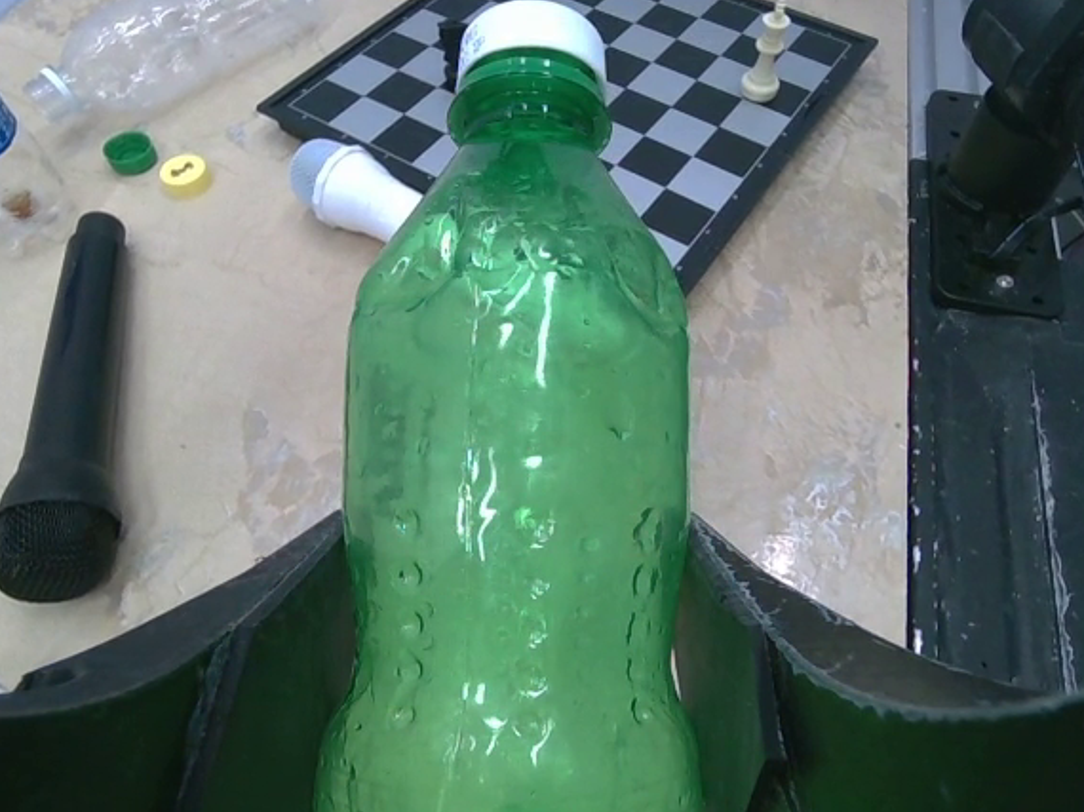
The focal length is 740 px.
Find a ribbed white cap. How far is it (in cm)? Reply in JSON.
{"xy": [523, 21], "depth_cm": 13.7}
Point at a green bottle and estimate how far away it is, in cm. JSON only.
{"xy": [510, 723], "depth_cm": 9.7}
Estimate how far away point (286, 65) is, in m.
0.552
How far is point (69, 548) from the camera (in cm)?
31.1
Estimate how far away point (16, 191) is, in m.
0.421
